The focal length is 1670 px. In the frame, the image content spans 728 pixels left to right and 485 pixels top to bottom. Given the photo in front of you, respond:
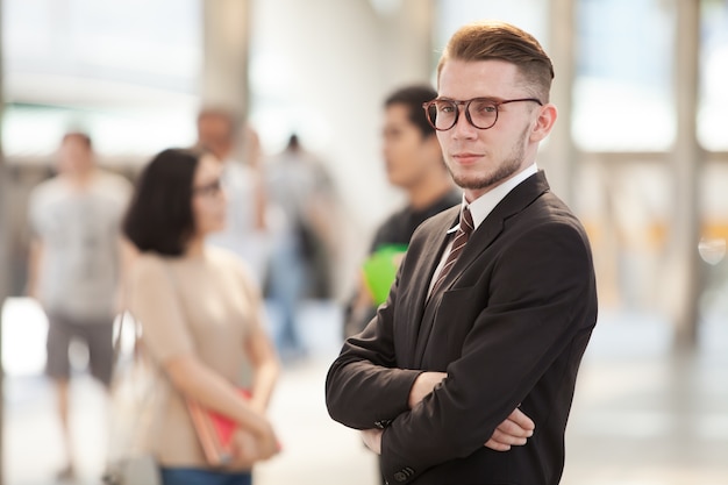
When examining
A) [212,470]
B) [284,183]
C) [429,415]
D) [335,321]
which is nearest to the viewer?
[429,415]

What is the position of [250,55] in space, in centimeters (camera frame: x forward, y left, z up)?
(1171, 80, 132)

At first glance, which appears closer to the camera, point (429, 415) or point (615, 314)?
point (429, 415)

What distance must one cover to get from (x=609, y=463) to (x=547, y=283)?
658 cm

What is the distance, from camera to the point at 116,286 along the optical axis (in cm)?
918

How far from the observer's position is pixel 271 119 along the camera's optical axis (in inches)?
1289

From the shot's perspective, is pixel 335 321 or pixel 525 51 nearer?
pixel 525 51

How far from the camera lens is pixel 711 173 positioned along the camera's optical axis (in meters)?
23.4

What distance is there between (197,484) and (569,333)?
2.07 meters

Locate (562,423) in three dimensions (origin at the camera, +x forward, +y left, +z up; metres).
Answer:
(3.01, -0.36, -0.33)

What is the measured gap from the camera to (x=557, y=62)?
15.2m

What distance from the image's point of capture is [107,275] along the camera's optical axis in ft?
30.0

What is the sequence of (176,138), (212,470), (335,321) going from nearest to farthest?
(212,470), (335,321), (176,138)

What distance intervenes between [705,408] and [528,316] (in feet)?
30.8

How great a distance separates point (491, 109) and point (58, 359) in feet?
20.6

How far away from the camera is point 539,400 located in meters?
2.93

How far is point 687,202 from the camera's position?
1852cm

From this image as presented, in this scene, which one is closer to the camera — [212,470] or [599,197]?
[212,470]

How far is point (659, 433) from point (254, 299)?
5.92 meters

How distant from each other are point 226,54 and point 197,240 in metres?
6.50

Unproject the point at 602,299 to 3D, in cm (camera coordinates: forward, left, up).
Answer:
(2265, -325, -77)

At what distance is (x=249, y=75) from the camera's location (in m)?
11.5

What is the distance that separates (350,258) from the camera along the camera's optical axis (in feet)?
68.7
